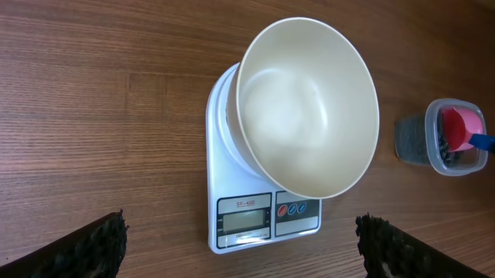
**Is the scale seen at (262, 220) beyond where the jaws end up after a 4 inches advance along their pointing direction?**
Yep.

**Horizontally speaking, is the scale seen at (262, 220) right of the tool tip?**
Yep.

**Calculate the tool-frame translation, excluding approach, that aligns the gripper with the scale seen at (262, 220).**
0.7 inches to the right, then 5.5 inches down.

